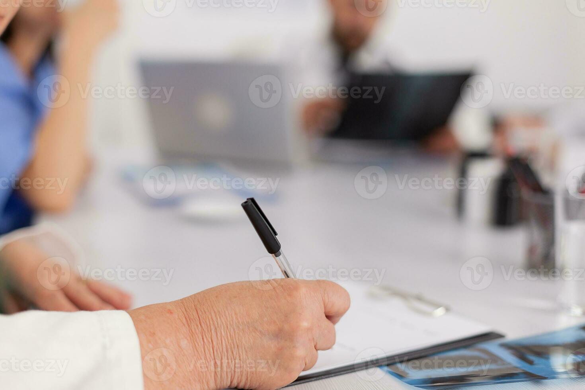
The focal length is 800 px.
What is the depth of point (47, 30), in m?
1.19
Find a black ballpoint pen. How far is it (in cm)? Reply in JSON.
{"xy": [267, 235], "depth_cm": 63.6}
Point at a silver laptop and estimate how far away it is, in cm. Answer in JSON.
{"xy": [223, 112], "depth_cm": 129.8}
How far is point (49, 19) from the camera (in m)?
1.18
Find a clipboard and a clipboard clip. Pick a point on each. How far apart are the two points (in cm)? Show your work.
Clipboard: at (397, 338), depth ≈ 66.9 cm
Clipboard clip: at (411, 301), depth ≈ 74.0 cm
Offset across the image ≈ 3.1 cm
Depth offset = 74.0 - 66.9 = 7.1 cm
Total distance = √(offset across the image² + depth offset²) = √(3.1² + 7.1²) = 7.7 cm
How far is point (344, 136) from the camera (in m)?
1.47
